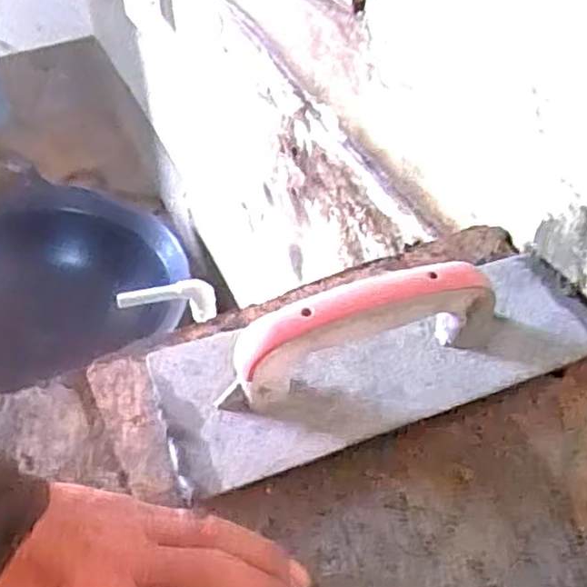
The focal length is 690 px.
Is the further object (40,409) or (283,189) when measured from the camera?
(283,189)

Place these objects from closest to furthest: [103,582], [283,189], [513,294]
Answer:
[103,582] < [513,294] < [283,189]

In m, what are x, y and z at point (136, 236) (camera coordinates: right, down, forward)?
(-0.365, -0.132, 1.601)

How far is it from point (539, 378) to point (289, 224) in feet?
2.038

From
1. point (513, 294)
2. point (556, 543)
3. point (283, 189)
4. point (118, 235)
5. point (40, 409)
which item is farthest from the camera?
point (118, 235)

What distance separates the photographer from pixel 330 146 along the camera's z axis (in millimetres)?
770

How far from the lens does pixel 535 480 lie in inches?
14.96

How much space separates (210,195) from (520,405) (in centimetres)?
118.9

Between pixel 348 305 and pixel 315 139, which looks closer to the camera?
pixel 348 305

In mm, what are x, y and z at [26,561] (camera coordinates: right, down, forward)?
(-114, 114, 289)

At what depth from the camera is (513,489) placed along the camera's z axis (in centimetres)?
37.6

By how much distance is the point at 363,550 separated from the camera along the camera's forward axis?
352mm

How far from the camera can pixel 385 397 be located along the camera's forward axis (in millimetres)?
408

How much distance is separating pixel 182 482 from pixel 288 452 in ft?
0.198

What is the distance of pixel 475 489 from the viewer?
0.376m

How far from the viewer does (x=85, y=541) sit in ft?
1.009

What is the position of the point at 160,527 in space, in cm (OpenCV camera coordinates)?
(-6.3, 11.0, 32.1)

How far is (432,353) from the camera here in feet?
1.412

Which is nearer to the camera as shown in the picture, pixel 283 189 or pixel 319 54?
pixel 319 54

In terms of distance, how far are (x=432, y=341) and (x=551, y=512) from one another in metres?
0.121

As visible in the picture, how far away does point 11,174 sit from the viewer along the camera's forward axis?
1570 mm

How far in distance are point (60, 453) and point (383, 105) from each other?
16.62 inches

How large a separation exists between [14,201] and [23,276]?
0.185 meters
